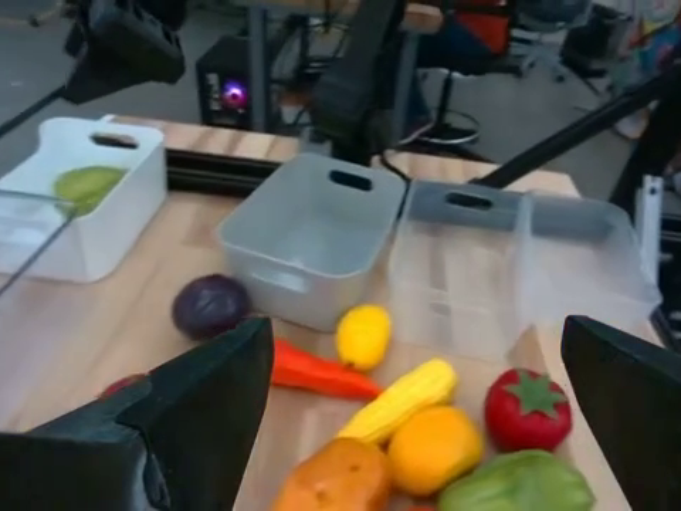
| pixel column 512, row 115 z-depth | 3158 millimetres |
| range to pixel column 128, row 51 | 306 millimetres |
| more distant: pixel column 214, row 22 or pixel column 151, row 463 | pixel column 214, row 22 |
